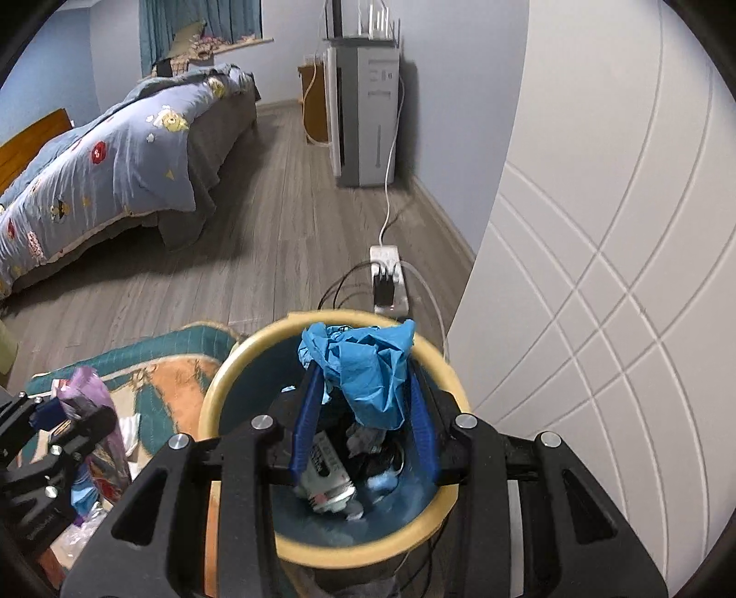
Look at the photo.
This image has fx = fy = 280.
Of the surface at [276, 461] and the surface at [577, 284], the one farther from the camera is the surface at [577, 284].
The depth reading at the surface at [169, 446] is 5.8 cm.
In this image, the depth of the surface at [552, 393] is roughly 23.9 cm.
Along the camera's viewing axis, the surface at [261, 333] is 29.1 cm out.
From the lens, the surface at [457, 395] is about 24.6 cm away.
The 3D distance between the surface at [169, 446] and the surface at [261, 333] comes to 23.9 cm.
